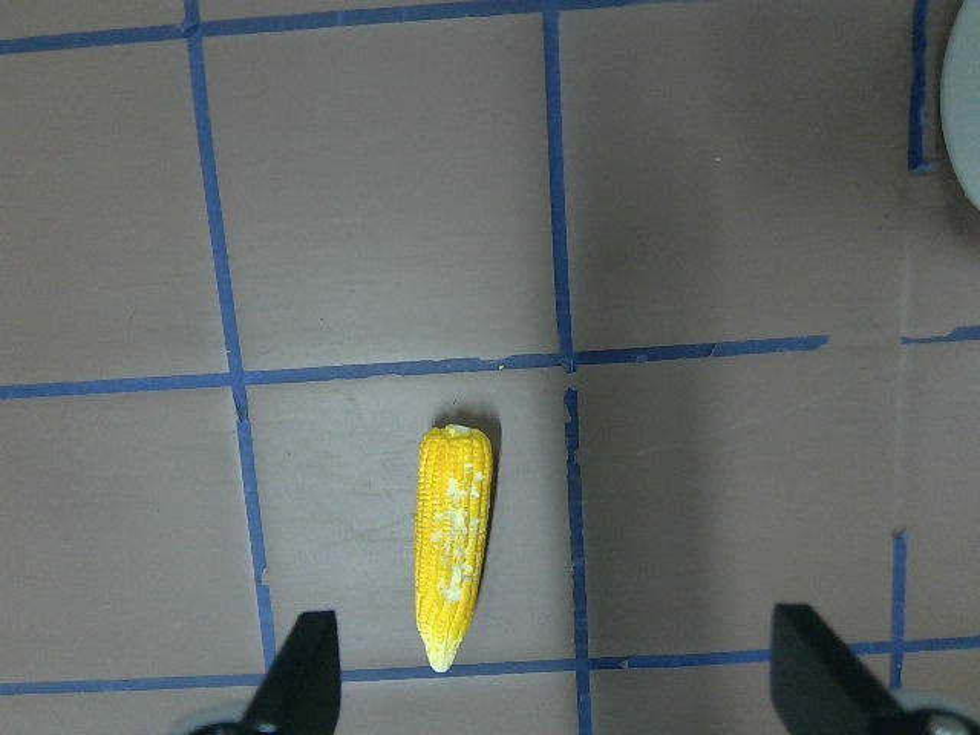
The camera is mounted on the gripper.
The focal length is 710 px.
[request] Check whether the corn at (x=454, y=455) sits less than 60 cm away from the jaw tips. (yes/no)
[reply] yes
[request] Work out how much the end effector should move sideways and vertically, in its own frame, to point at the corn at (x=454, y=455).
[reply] 4.0 cm to the left, 3.4 cm down
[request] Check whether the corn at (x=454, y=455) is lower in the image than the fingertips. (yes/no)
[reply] no
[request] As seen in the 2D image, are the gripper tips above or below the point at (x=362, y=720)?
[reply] above
